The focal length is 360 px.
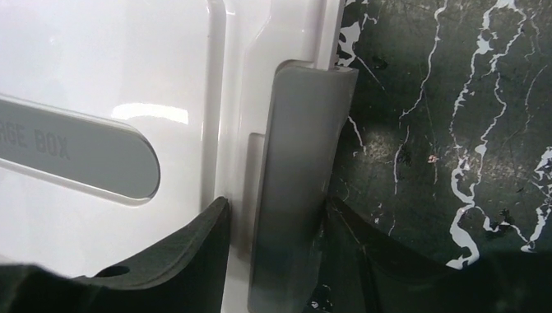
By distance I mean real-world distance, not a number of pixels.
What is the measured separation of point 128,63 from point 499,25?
0.221m

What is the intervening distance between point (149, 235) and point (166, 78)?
0.070 metres

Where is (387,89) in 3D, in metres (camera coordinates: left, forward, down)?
(-0.080, 0.256, -0.048)

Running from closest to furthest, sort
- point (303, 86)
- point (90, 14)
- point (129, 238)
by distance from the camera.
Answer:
1. point (303, 86)
2. point (90, 14)
3. point (129, 238)

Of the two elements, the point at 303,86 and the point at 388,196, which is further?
the point at 388,196

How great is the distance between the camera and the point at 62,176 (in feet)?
0.540

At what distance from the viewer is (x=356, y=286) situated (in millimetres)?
87

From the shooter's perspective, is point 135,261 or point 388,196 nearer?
point 135,261

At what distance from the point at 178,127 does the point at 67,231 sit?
0.282 feet

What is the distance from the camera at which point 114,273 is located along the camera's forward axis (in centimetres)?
7.4

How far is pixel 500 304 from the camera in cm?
3.6

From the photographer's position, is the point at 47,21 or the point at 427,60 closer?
the point at 47,21

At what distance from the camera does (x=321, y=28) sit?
111 millimetres

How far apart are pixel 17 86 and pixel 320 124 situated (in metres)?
0.137

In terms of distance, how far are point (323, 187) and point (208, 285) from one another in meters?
0.055

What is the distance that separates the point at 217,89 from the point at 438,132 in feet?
0.603

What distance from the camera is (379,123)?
264 millimetres

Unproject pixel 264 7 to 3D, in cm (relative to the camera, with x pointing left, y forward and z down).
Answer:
(0.4, 11.5, -4.8)

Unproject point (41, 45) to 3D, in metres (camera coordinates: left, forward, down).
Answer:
(0.097, 0.149, -0.046)

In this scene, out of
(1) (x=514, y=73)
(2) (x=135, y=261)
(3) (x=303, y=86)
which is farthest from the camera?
(1) (x=514, y=73)

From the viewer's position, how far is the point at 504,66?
0.227 meters

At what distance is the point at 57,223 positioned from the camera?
0.569 ft

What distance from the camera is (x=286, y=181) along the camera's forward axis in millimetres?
127
